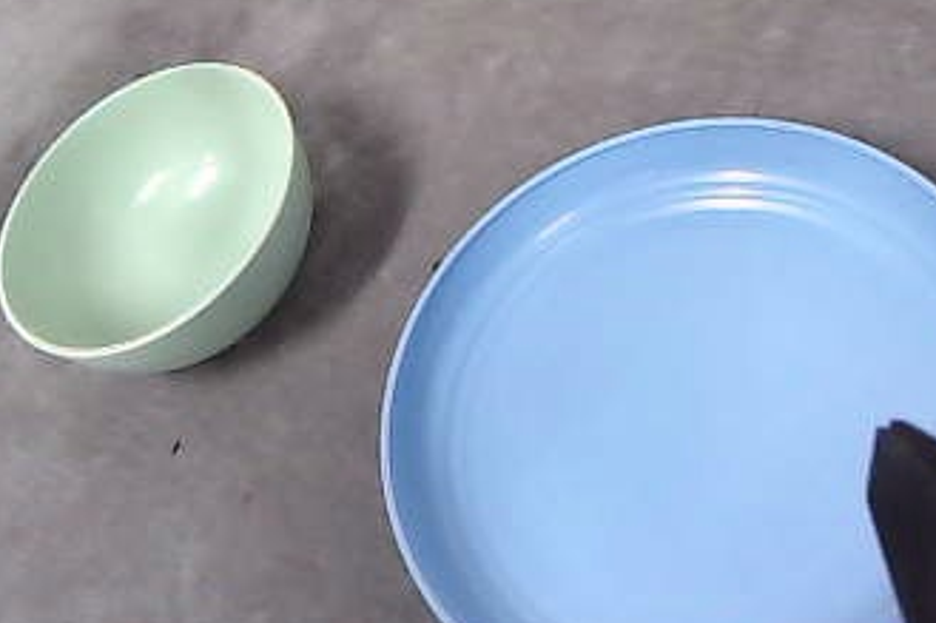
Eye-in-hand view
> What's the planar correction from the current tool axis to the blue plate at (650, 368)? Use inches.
Right 3.2 in and down 5.7 in.
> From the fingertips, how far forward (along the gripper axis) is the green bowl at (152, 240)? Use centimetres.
40.3 cm.
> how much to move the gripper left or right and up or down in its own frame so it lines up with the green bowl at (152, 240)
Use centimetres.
Left 10.7 cm and down 16.3 cm.
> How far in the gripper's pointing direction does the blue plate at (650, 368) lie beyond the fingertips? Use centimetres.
26.3 cm.
